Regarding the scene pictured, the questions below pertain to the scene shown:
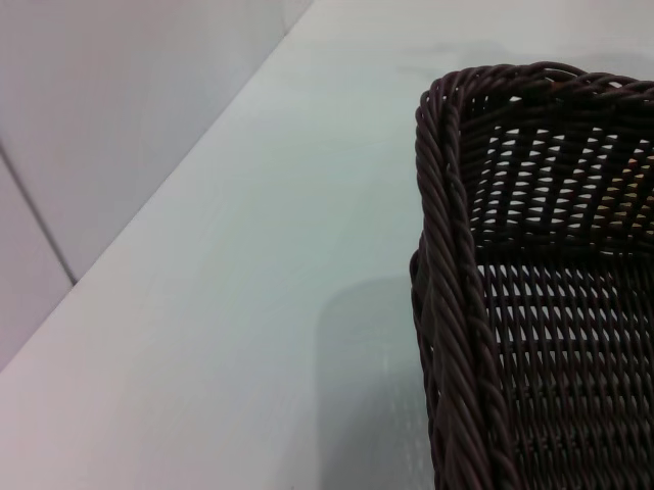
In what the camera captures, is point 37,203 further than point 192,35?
No

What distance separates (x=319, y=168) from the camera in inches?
19.98

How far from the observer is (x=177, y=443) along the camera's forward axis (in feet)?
1.112

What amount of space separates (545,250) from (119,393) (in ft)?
0.859

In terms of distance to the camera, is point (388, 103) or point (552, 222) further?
point (388, 103)

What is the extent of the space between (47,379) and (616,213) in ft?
1.134

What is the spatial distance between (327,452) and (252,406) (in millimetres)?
51

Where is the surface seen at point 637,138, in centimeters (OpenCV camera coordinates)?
(15.8, -5.5, 31.3)

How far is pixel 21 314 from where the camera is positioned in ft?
1.293

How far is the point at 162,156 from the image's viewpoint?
509 mm

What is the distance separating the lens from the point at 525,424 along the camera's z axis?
1.009 feet

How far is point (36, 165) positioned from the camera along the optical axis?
38.1cm

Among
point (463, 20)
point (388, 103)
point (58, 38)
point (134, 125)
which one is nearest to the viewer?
point (58, 38)

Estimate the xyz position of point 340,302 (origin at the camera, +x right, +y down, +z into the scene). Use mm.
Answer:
(13, 35, 399)

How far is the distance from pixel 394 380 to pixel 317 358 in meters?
0.048

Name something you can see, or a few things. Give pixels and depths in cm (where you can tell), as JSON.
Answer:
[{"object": "grey wall", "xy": [124, 134], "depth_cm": 45.6}, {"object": "basket", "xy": [460, 307]}]

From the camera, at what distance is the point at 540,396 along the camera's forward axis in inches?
12.48

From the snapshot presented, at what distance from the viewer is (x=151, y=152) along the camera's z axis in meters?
0.493
